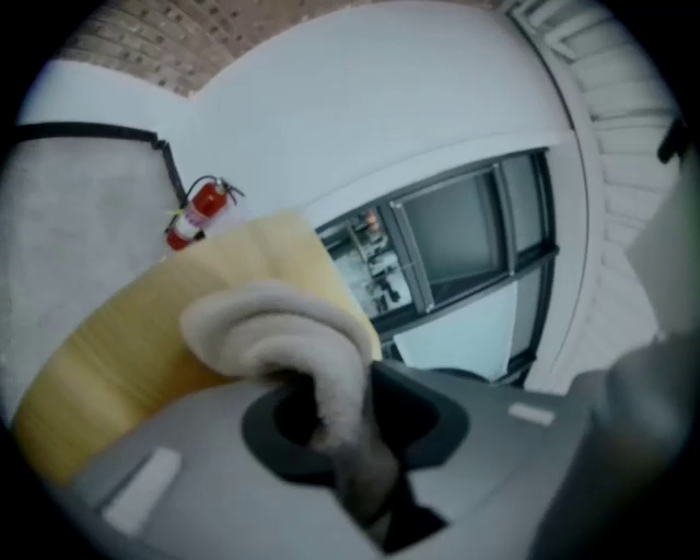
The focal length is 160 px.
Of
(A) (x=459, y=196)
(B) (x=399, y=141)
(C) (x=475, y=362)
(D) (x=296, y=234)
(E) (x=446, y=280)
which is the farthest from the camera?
(C) (x=475, y=362)

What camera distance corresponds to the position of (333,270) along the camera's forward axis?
485mm

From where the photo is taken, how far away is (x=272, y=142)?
1.794ft

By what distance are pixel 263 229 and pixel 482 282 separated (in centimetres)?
140.7

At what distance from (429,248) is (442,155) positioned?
62.9 centimetres

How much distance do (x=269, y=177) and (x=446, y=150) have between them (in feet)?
2.558

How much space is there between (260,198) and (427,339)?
4.955 feet

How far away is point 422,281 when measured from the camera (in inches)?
42.04

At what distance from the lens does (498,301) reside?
1.127 metres

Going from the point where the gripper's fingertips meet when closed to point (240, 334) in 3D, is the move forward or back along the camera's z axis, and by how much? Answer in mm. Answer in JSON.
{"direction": "back", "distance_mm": 30}

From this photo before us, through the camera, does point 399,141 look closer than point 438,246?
Yes

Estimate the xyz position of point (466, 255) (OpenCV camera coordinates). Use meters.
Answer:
(0.851, -0.180, 1.075)

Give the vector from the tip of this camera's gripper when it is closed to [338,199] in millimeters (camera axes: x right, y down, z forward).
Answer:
(-64, -392, 543)

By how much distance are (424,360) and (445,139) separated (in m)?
1.650

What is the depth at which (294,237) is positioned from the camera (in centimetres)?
34.2

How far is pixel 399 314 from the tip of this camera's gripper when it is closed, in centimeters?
124.1

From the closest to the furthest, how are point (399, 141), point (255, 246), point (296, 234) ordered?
1. point (255, 246)
2. point (296, 234)
3. point (399, 141)

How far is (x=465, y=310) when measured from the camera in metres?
1.160

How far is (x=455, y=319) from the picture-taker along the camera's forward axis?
119.8 centimetres

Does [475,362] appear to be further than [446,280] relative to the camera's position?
Yes

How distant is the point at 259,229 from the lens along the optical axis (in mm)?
234

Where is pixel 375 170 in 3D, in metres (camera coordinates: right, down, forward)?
(0.098, -0.451, 0.600)

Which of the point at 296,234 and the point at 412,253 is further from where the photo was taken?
the point at 412,253

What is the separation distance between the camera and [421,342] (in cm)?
130.0

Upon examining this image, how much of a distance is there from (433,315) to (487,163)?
108.7 cm

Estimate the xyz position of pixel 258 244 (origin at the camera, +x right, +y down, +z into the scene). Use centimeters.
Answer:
(-13.7, -5.2, 22.1)

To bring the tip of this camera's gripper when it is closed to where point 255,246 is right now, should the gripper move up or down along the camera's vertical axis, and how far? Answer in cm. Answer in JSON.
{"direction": "up", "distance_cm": 10.0}
